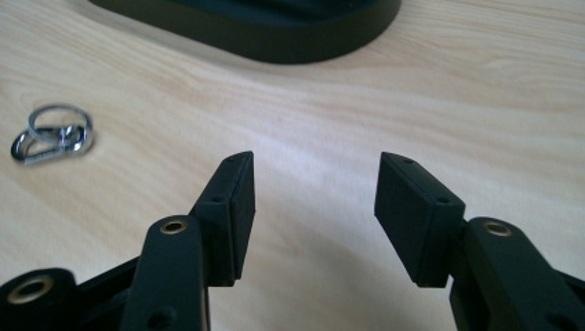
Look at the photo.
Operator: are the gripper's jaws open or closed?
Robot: open
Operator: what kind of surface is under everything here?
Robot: a light wood-grain tabletop
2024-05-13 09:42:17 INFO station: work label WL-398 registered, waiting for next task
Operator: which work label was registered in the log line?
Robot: WL-398
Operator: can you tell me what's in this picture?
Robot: a black two-fingered gripper reaches over a pale wood-grain surface, with a small silver metal clip and ring on the left and part of a dark, rounded container at the top.
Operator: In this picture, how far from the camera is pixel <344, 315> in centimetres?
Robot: About 12.5 cm
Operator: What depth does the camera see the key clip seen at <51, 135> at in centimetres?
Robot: About 17.6 cm
